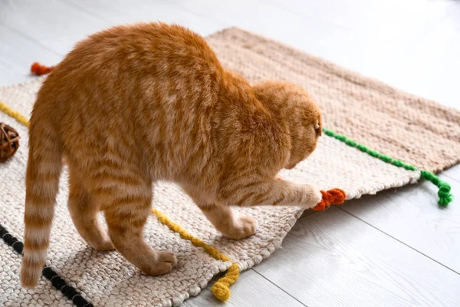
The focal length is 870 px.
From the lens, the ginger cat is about 106 cm away.
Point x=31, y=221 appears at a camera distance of 105 cm.
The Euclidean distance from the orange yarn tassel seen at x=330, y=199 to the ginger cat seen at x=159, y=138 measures 31 cm.
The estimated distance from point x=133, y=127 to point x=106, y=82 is 6 cm.
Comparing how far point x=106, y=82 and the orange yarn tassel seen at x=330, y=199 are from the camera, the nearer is point x=106, y=82.
